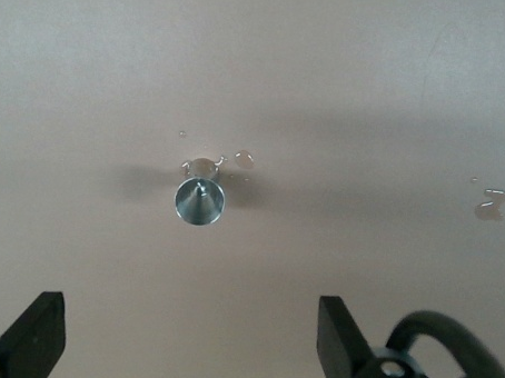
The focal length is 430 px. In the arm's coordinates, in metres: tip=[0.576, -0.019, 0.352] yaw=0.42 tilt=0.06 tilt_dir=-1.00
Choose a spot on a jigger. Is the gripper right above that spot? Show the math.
Jigger: at (199, 200)
Where the gripper would land: (205, 179)
Offset right in the image ≈ -0.006 m
Offset up in the image ≈ -0.020 m
Image right, in the arm's axes = (cos(yaw), sin(yaw)) = (cos(0.42), sin(0.42)) = (0.913, 0.408)
Image up, in the arm's axes = (-sin(yaw), cos(yaw)) = (-0.408, 0.913)
Move = offset right · image right + offset up · image up = -0.006 · (0.913, 0.408) + (-0.020) · (-0.408, 0.913) = (0.003, -0.021) m
Target = tip + move = (0.576, -0.019) + (0.003, -0.021) = (0.579, -0.040) m
Distance to move = √(0.003² + (-0.021)²) = 0.021 m
Lined up (within 0.02 m)? 0.021 ≥ 0.02, so no
